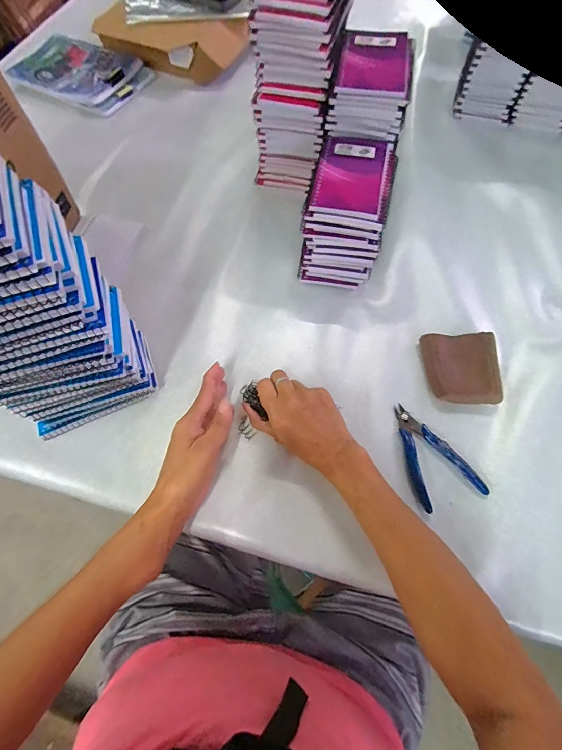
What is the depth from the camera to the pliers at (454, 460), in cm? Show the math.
Edge pixels: (395, 406), (486, 497)
Actual size parallel to the image plane ≈ 14.1 cm
Size in pixels = sqrt((486 - 395)^2 + (497 - 406)^2) = 129 px
Focal length ≈ 360 px
Distance from the camera = focal length * actual size / size in pixels = 360 * 14.1 / 129 = 39.3 cm
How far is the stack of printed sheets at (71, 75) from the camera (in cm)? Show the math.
Edge pixels: (6, 70), (155, 77)
Actual size parallel to the image plane ≈ 28.7 cm
Size in pixels = sqrt((155 - 6)^2 + (77 - 70)^2) = 149 px
Distance from the camera = focal length * actual size / size in pixels = 360 * 28.7 / 149 = 69.3 cm
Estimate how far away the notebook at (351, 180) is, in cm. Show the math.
Edge pixels: (360, 139), (345, 217)
Actual size parallel to the image plane ≈ 9.8 cm
Size in pixels = sqrt((360 - 345)^2 + (217 - 139)^2) = 79 px
Distance from the camera = focal length * actual size / size in pixels = 360 * 9.8 / 79 = 44.7 cm
